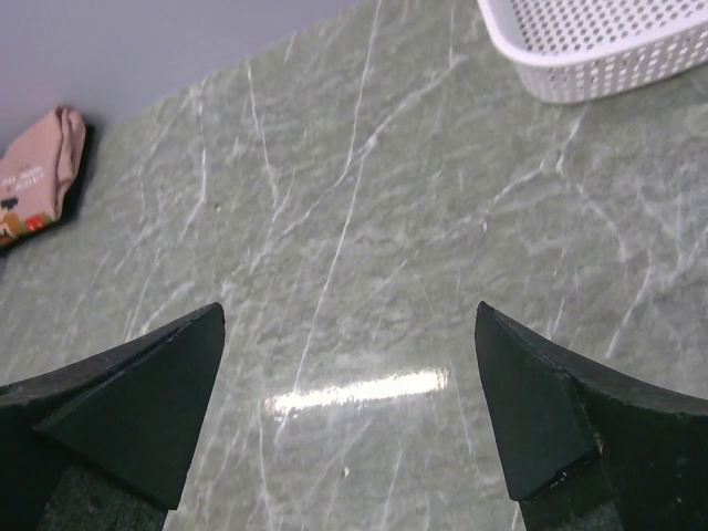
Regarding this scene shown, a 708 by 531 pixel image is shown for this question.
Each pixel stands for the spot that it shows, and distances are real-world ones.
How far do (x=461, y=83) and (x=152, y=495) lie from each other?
50.7 cm

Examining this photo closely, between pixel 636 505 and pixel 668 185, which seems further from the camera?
pixel 668 185

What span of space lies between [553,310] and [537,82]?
216 millimetres

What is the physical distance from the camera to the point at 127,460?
9.1 cm

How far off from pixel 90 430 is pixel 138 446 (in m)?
0.02

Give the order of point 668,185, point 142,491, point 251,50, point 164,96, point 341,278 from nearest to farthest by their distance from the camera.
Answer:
point 142,491 → point 668,185 → point 341,278 → point 251,50 → point 164,96

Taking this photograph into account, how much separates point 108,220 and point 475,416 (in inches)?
25.30

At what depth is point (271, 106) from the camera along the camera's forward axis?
635 millimetres

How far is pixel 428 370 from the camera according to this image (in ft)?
1.29

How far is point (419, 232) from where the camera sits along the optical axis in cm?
45.2

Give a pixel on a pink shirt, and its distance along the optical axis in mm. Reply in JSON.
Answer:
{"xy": [54, 221], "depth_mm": 776}

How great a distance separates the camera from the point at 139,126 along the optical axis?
2.542 feet

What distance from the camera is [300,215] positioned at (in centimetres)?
53.1

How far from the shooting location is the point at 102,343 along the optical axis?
59.7 cm

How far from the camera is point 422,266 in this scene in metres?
0.44

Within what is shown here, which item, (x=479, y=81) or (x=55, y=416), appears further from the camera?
(x=479, y=81)

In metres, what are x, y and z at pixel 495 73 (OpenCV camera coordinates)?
(0.149, -0.214, 0.488)

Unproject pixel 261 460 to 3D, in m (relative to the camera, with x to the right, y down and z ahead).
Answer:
(-0.101, 0.196, 0.430)
